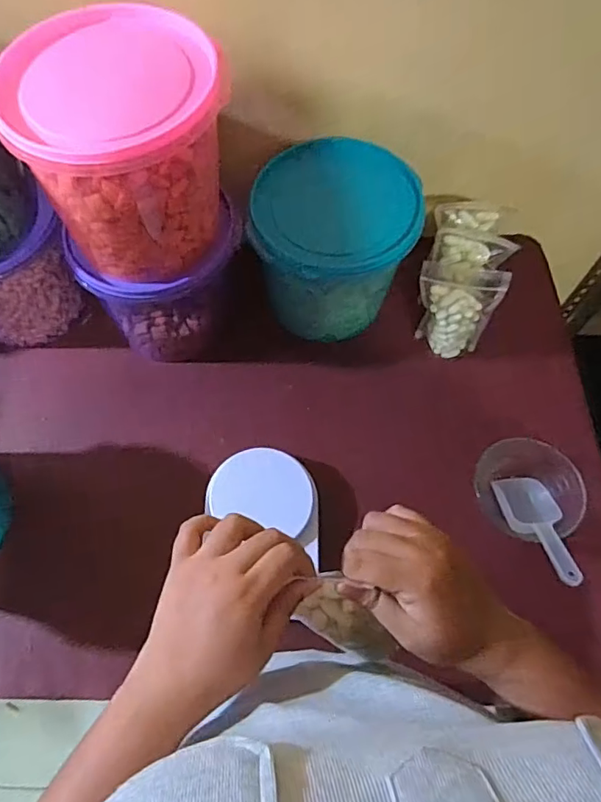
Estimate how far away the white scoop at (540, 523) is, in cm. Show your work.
Endpoints: (510, 477), (576, 586)
True span ≈ 14.2 cm
Span in the image = √((576 - 510)² + (586 - 477)²) = 127 px
Focal length ≈ 530 px
Depth = focal length × true span / span in the image = 530 × 14.2 / 127 = 59.3 cm
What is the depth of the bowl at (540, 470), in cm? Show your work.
Endpoints: (474, 489), (586, 489)
True span ≈ 13.1 cm
Span in the image = 586 - 474 = 112 px
Depth = focal length × true span / span in the image = 530 × 13.1 / 112 = 62.0 cm
